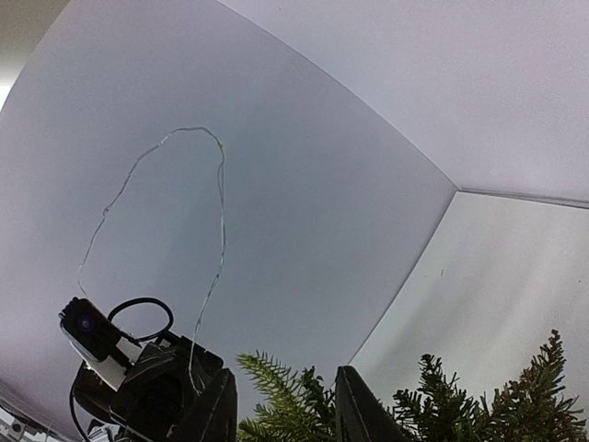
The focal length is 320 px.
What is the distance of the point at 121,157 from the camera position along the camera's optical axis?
1.703ft

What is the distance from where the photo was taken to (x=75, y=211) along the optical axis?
51.0 centimetres

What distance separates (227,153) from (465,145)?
445 mm

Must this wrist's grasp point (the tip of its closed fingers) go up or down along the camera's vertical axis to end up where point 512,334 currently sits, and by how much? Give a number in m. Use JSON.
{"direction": "down", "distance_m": 0.123}

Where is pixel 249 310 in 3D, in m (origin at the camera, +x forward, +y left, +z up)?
(0.617, 0.077, -0.179)

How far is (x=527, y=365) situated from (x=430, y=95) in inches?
17.54

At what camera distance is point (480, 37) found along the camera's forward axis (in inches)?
10.98

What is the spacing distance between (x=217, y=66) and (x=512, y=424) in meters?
0.627

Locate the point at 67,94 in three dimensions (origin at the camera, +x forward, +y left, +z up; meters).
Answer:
(0.472, 0.423, 0.244)

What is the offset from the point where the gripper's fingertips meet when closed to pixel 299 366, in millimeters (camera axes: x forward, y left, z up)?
(568, -26, -272)

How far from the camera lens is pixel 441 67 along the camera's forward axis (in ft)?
1.235

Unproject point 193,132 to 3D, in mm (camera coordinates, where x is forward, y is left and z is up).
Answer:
(544, 172, 163)

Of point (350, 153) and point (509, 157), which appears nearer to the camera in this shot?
point (509, 157)

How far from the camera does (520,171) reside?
459 mm

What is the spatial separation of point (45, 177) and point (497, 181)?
89.8 cm

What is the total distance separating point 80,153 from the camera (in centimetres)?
49.8

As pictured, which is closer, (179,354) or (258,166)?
(179,354)

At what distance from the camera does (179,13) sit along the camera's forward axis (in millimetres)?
500

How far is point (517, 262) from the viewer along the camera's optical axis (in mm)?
442

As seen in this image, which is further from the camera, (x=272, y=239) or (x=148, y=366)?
(x=272, y=239)

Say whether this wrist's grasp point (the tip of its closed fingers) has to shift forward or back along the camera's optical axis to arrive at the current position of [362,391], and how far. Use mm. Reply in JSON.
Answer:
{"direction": "back", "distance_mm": 18}

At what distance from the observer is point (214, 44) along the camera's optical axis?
527 millimetres

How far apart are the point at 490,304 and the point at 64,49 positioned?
92.3 centimetres

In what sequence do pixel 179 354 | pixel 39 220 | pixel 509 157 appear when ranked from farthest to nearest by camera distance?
pixel 39 220 → pixel 509 157 → pixel 179 354

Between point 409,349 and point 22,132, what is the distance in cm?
88.5

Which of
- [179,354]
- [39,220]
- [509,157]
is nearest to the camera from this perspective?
[179,354]

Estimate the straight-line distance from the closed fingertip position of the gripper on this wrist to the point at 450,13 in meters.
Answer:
0.392
